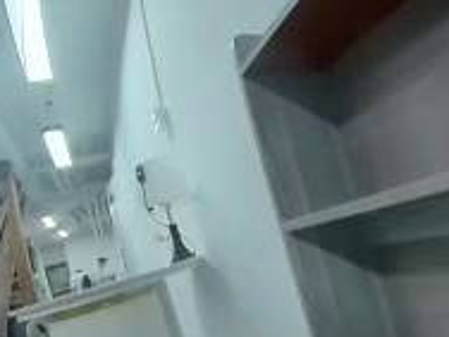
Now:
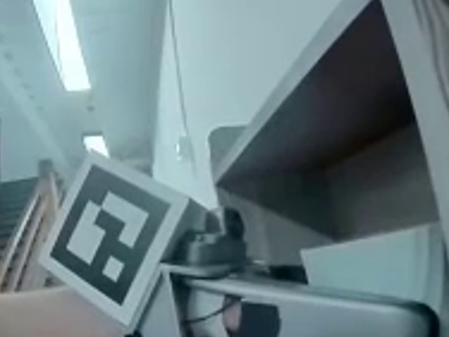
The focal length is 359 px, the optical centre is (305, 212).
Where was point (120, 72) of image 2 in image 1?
[79, 63]
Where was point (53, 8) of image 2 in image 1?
out of view
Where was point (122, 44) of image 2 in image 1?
[83, 34]
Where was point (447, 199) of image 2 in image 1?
out of view
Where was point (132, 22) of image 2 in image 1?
[93, 11]
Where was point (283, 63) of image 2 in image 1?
[276, 4]
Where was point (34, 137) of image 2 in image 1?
out of view
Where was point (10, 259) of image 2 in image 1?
out of view
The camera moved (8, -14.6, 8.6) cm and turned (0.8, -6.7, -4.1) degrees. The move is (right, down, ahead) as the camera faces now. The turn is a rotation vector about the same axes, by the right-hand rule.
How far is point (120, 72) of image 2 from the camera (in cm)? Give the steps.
Same point in image 1: (79, 63)
Lens distortion: too large to triangulate
Depth ≈ 275.7 cm
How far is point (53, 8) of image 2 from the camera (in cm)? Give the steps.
Same point in image 1: out of view, so can't triangulate
Depth ≈ 144.4 cm
